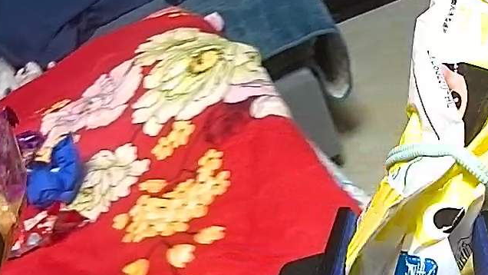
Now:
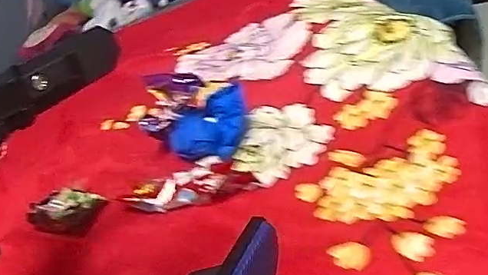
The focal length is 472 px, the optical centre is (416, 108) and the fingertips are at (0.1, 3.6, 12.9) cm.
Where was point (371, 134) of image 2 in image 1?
[175, 160]
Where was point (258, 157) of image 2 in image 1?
[91, 197]
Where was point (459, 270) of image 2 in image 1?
[215, 272]
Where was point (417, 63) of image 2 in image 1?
[215, 88]
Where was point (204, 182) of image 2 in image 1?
[44, 225]
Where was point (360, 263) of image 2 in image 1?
out of view
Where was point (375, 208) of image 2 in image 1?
[161, 226]
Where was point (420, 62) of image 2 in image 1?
[219, 87]
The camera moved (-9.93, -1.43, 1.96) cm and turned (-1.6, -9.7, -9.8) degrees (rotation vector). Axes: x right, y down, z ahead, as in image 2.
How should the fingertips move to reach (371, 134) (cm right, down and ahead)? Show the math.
Match in image 1: (175, 160)
Lens distortion: too large to triangulate
Depth by eye ≈ 33.9 cm
Right of the camera = (x - centre x) · depth / focal length = (371 - 416) · 33.9 / 472 = -3.2 cm
Down from the camera = (y - centre y) · depth / focal length = (134 - 108) · 33.9 / 472 = 1.9 cm
From the fingertips = (right, down, depth) - fingertips = (-3.2, 1.9, 33.9) - (0.1, 3.6, 12.9) = (-3.3, -1.7, 21.0) cm
If I closed now, would that point be between the fingertips? no
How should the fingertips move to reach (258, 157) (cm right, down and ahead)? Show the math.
Match in image 1: (91, 197)
Lens distortion: too large to triangulate
Depth by eye ≈ 33.5 cm
Right of the camera ≈ -11.6 cm
Down from the camera ≈ 3.7 cm
From the fingertips = (right, down, depth) - fingertips = (-11.6, 3.7, 33.5) - (0.1, 3.6, 12.9) = (-11.7, 0.1, 20.6) cm
If I closed now, would that point be between the fingertips? no
